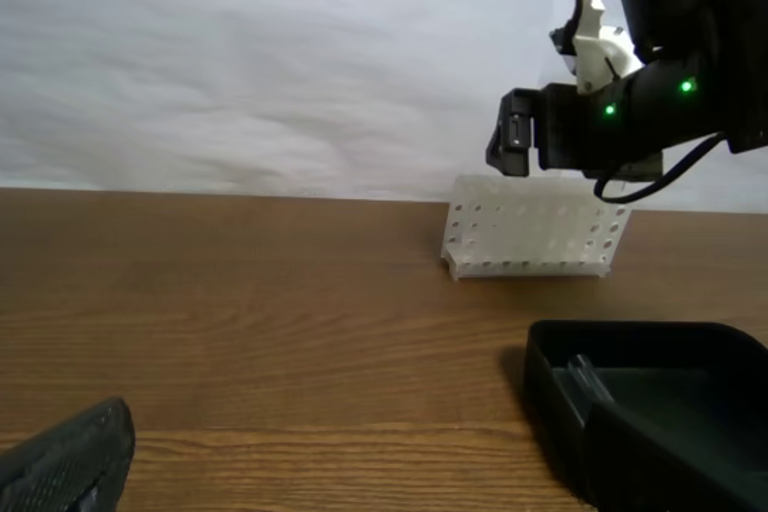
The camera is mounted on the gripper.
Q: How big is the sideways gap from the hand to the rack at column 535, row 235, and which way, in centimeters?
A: 17.2 right
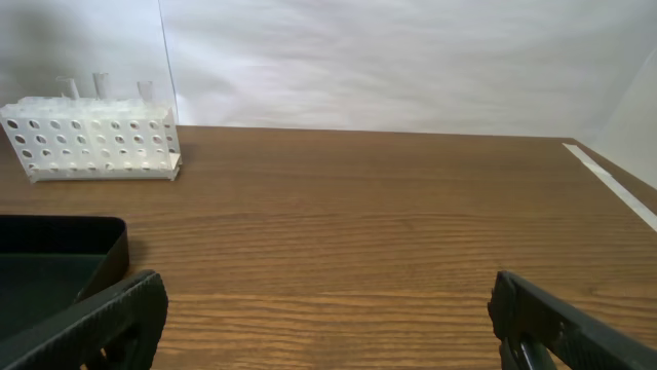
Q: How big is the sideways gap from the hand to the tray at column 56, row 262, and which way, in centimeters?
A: 26.6 left
